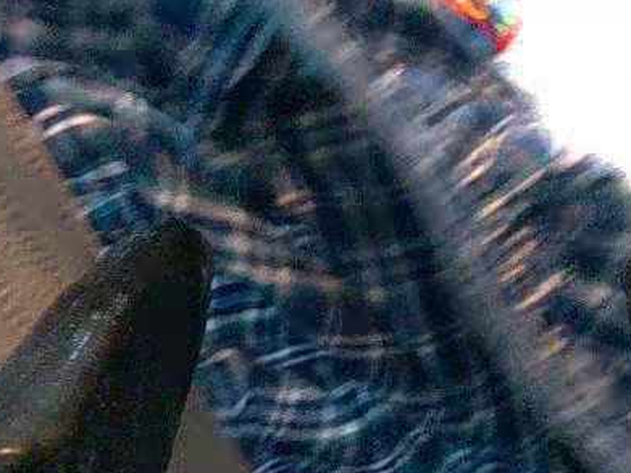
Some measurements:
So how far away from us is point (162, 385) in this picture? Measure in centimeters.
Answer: 8.2 centimeters
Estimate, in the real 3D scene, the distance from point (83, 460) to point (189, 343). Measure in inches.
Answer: 1.2 inches
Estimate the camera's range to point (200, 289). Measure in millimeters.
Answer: 98 millimeters
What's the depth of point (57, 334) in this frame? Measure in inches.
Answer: 2.8 inches
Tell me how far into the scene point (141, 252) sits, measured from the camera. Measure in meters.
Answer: 0.087 meters
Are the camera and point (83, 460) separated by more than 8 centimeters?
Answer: No
